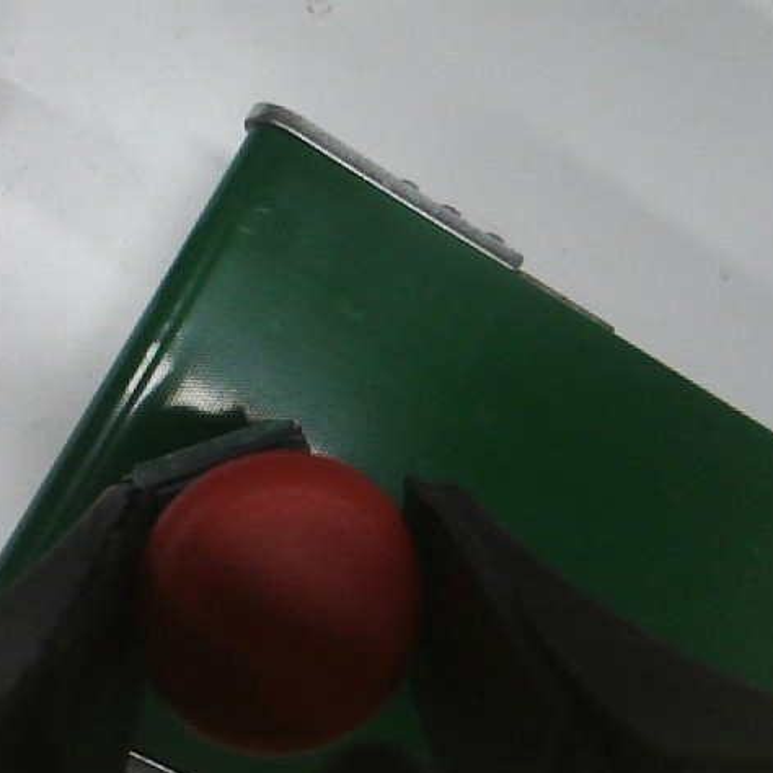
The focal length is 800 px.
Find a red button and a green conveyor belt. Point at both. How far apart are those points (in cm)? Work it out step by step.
Red button: at (281, 600), depth ≈ 10.2 cm
Green conveyor belt: at (457, 392), depth ≈ 20.9 cm
Offset across the image ≈ 5.1 cm
Depth offset = 20.9 - 10.2 = 10.7 cm
Straight-line distance = √(offset across the image² + depth offset²) = √(5.1² + 10.7²) = 11.9 cm
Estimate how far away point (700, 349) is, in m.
0.30
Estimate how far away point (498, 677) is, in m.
0.09
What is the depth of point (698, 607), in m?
0.22
